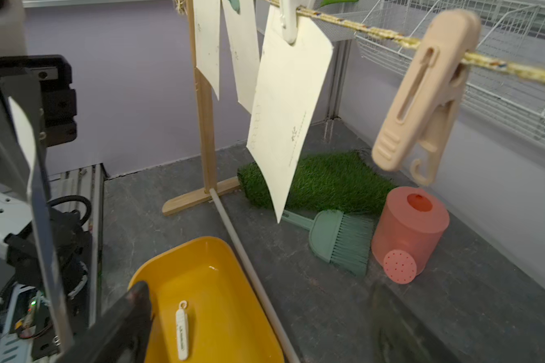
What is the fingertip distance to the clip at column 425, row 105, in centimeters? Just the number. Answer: 8.8
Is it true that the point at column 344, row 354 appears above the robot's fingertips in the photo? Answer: Nope
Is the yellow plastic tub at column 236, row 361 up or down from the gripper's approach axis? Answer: down
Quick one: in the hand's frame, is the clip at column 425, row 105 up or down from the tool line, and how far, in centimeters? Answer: up 5.4
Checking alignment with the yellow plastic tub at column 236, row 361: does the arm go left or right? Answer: left
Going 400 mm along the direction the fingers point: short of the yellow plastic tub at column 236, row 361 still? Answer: Nope
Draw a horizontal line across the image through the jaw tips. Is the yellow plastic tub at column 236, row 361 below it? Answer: Yep
